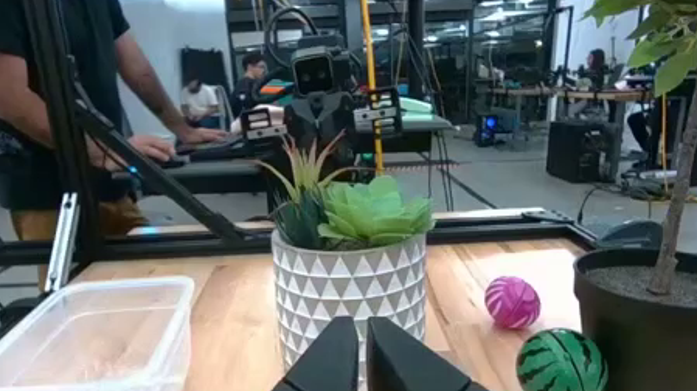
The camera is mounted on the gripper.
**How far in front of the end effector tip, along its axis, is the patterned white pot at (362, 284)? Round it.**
The patterned white pot at (362, 284) is 26 cm ahead.

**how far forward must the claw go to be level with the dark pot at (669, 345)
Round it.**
20 cm ahead.

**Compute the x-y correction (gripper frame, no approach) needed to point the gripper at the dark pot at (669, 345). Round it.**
To center the dark pot at (669, 345) on the tool axis, the gripper moves 23 cm right and 13 cm down.

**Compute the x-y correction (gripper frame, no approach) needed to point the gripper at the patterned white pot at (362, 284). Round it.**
To line the gripper up with the patterned white pot at (362, 284) in its own frame, it should move 2 cm right and 11 cm down.

